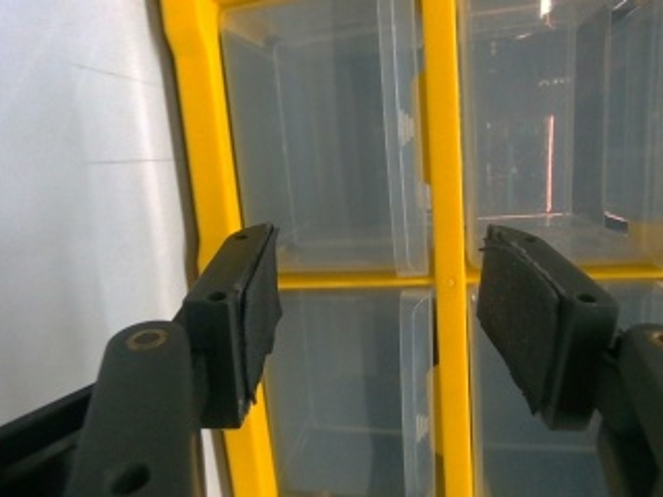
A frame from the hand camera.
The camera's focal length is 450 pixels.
Q: Where along the depth axis is pixel [378, 460], counting from the camera? No need to be exact.
A: 21cm
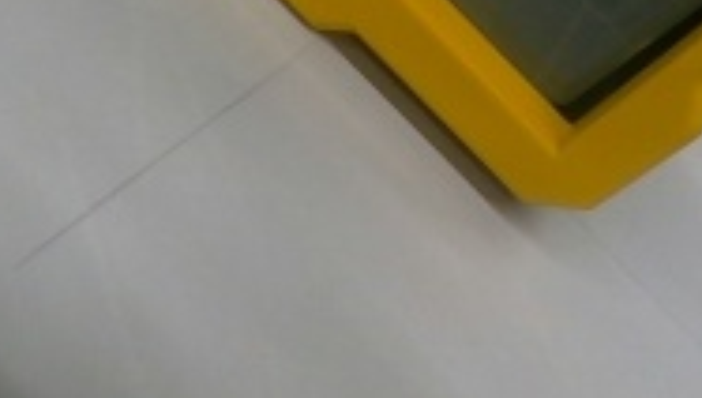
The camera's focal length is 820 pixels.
Q: Where along the depth axis is pixel [617, 298], counting from the camera? No need to be exact.
A: 22cm
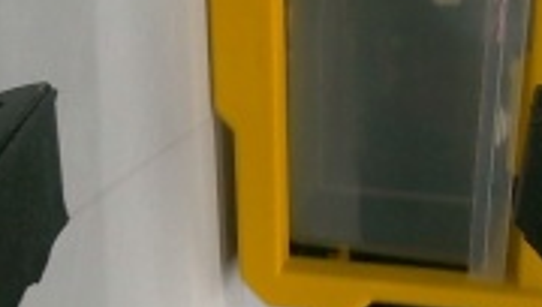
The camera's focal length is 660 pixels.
Q: Where along the depth axis is pixel [1, 118], counting from the camera? No need to be exact.
A: 8cm
